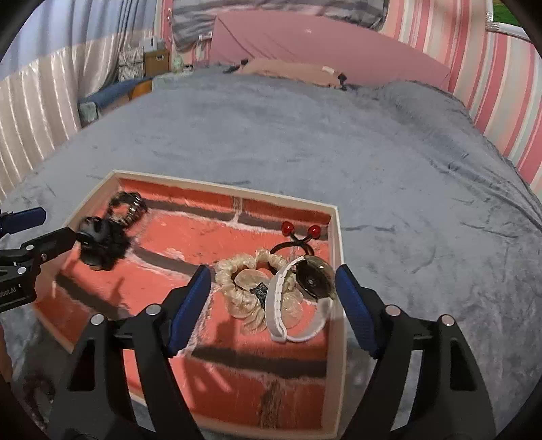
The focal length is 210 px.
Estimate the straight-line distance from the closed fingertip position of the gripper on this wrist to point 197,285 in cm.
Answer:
5.1

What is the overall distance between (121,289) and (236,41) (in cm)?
177.8

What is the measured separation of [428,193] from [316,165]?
0.862 feet

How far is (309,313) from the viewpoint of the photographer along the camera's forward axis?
179 mm

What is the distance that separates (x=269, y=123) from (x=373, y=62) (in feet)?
4.349

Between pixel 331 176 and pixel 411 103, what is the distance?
3.205 feet

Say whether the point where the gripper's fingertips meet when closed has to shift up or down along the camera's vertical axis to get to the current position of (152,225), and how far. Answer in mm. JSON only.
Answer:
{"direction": "up", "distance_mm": 24}

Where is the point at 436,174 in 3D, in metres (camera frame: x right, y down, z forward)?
(0.446, -0.110, 0.426)

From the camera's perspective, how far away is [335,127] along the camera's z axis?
0.527 metres

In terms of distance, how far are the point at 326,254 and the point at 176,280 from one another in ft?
0.537

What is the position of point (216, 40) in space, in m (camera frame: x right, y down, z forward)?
(-0.436, -1.415, 1.207)

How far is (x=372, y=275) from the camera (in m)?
0.217

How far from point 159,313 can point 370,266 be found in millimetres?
227

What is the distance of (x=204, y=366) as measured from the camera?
133 millimetres

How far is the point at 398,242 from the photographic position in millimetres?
256

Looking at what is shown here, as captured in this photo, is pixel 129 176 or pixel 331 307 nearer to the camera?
pixel 331 307

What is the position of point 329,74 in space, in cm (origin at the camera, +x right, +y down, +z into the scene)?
(40.5, -96.8, 116.9)

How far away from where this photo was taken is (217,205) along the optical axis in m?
0.264

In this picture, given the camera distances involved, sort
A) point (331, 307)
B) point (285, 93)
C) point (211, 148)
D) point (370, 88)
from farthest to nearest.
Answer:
1. point (370, 88)
2. point (285, 93)
3. point (211, 148)
4. point (331, 307)

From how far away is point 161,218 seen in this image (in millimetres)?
241

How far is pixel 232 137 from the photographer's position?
41.5cm

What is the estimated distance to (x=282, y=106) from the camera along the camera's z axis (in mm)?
607

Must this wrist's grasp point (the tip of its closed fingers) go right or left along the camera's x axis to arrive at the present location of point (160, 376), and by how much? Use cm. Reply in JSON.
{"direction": "left", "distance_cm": 3.4}

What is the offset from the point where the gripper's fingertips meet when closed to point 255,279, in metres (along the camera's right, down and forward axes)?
(-0.015, 0.021, 0.051)

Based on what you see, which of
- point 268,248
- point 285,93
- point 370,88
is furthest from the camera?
point 370,88

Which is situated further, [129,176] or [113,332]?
[129,176]

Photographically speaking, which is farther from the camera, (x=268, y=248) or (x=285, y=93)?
(x=285, y=93)
